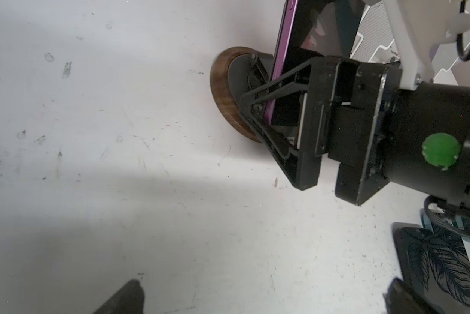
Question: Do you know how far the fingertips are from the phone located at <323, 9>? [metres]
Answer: 0.157

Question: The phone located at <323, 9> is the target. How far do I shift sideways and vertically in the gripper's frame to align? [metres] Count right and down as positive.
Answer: 0.040, -0.088

